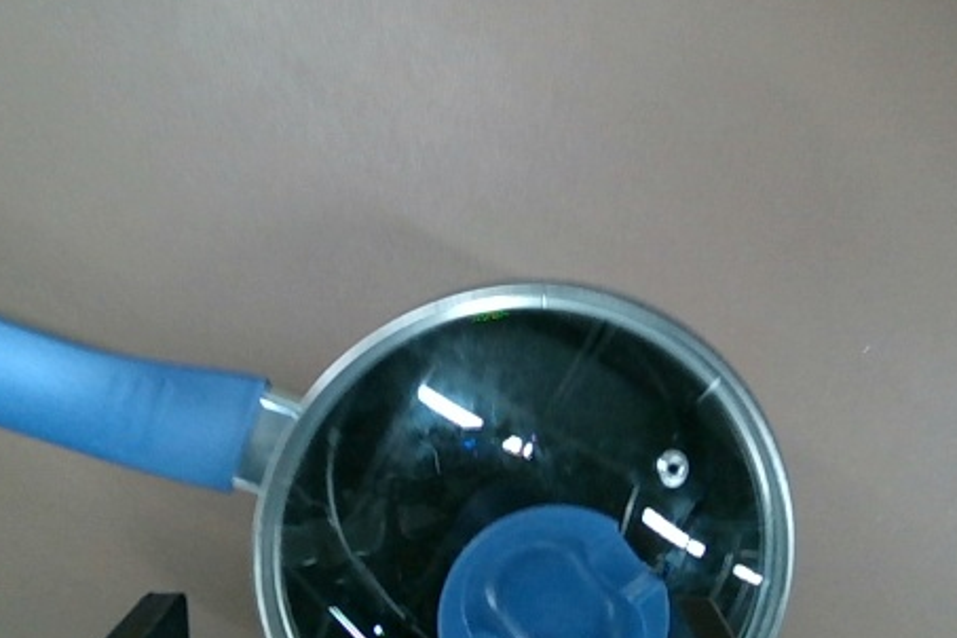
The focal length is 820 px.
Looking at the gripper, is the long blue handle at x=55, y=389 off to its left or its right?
left

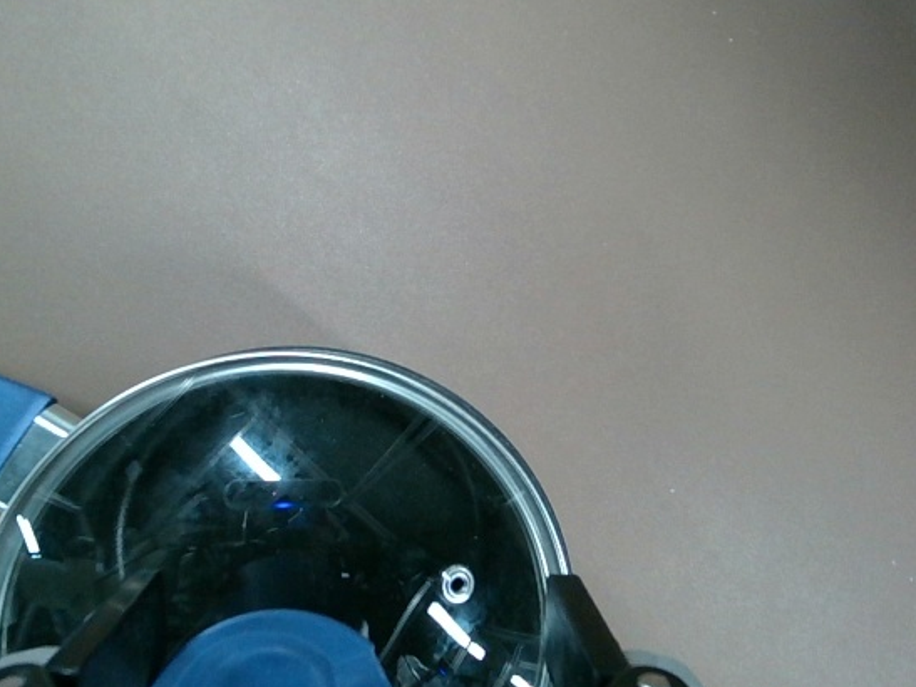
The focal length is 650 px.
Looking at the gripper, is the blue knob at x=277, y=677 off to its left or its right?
left

